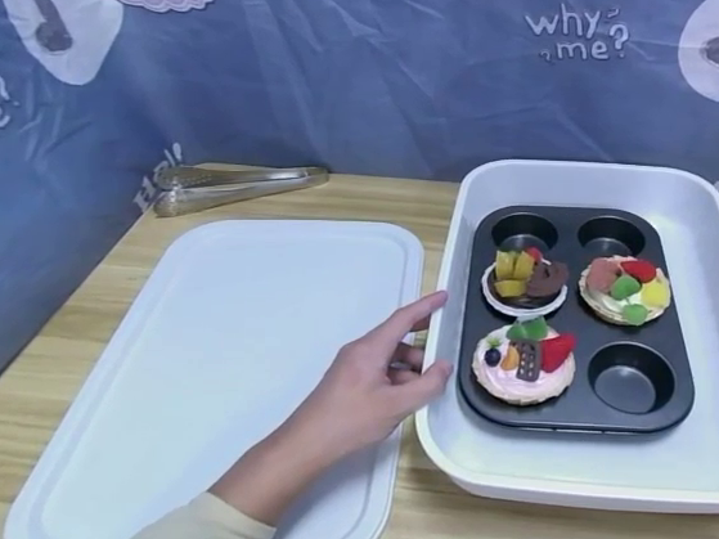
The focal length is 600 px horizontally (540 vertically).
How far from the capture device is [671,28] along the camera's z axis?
0.42m

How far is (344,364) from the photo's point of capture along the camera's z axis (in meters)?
0.41

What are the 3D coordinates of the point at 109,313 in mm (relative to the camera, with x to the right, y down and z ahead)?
(-213, 40, 595)

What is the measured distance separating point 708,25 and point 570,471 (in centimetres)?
39.4

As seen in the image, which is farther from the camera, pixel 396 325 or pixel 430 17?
pixel 430 17

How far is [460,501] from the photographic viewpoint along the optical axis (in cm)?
42.9

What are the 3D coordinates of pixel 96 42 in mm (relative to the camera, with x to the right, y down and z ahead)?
(-225, -223, 574)

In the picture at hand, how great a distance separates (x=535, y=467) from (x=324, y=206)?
1.226 feet

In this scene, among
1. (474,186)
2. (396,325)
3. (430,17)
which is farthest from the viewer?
(474,186)

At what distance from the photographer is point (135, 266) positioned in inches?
25.27

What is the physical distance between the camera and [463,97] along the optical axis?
22.18 inches

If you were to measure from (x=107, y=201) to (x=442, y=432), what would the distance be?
1.292 feet

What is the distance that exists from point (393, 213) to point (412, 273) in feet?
0.32

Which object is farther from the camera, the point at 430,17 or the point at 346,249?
the point at 346,249

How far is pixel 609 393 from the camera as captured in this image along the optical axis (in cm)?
43.1

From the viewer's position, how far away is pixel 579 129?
0.56 m

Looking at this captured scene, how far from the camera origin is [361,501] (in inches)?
16.92

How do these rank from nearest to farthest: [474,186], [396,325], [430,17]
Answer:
[396,325] < [430,17] < [474,186]

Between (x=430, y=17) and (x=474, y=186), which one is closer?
(x=430, y=17)

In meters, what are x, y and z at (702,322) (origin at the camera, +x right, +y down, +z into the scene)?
(0.297, 0.054, 0.478)

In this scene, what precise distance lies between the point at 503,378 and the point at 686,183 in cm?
28.1

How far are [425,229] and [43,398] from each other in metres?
0.35

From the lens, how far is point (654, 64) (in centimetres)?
45.8
